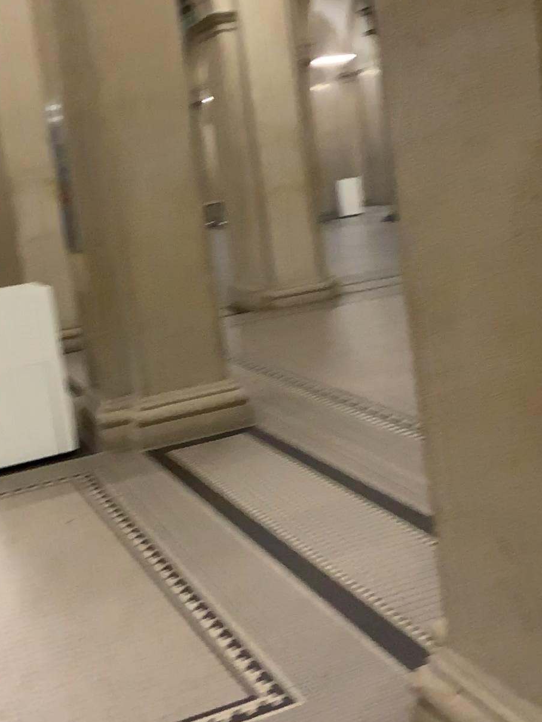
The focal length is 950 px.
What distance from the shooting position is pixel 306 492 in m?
4.48

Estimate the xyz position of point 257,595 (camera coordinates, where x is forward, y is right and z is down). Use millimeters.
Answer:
(3482, -52, 832)

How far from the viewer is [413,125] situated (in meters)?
2.08

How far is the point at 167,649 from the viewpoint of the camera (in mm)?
3178

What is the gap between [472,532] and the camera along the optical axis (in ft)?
7.24

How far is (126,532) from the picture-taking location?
4.23m

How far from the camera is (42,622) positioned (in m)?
3.47

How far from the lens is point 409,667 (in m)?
2.93

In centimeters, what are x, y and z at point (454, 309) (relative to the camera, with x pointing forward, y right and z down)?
(209, 40, -11)

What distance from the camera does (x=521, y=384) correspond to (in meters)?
1.93

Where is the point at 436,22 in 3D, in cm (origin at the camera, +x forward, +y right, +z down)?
(192, 34, -69)

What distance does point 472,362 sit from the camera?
6.75ft
